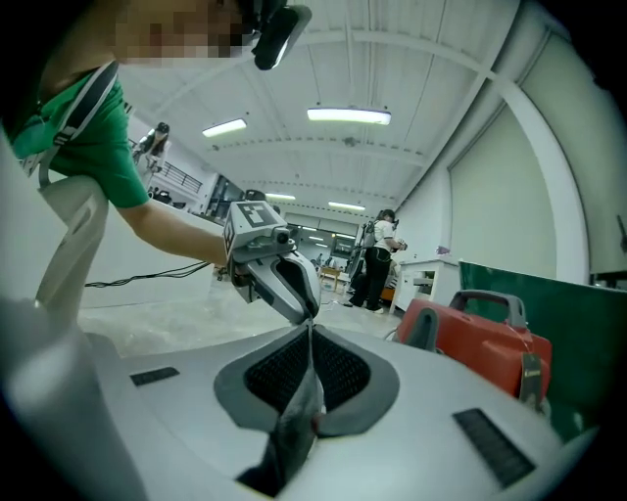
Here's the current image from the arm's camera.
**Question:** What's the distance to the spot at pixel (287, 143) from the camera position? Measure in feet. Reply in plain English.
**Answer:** Looks like 9.1 ft.

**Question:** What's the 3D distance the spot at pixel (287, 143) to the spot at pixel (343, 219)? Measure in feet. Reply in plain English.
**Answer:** It's about 9.2 ft.

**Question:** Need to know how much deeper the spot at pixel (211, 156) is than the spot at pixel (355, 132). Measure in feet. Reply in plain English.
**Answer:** Around 4.5 ft deeper.

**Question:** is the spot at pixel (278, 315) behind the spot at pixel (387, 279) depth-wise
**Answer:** No

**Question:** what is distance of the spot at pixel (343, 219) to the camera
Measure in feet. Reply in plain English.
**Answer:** Roughly 15.5 ft.

